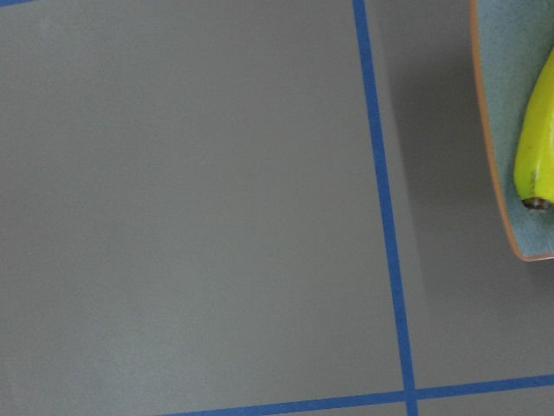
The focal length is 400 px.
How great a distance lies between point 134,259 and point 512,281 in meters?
0.341

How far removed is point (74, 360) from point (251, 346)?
0.559 feet

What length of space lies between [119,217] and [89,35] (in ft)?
0.535

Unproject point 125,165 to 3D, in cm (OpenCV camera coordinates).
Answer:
(-13.7, -4.0, 36.4)

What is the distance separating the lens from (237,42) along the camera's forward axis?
35.0 cm

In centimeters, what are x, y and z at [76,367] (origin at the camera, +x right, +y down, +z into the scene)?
(-19.1, 15.1, 38.3)

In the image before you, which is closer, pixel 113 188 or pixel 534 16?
pixel 534 16

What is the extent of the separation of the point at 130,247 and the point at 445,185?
28.8 cm

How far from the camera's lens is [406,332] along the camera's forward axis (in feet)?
1.191

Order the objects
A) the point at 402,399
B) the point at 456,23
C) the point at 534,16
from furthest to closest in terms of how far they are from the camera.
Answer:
the point at 402,399 → the point at 456,23 → the point at 534,16

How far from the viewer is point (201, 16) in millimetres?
350

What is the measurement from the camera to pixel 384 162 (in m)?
0.352

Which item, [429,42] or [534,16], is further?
[429,42]

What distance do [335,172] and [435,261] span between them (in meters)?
0.119

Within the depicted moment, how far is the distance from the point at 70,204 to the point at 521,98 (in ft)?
1.255

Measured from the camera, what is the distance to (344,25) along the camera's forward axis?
0.345 meters

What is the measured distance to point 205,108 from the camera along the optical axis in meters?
0.356

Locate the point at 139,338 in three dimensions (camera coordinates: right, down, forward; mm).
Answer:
(-129, 121, 377)

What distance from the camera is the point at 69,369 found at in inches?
15.09

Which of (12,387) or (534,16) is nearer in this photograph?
(534,16)

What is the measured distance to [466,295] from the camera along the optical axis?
1.174ft

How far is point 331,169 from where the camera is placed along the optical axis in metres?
0.355

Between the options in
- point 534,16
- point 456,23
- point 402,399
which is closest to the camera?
point 534,16
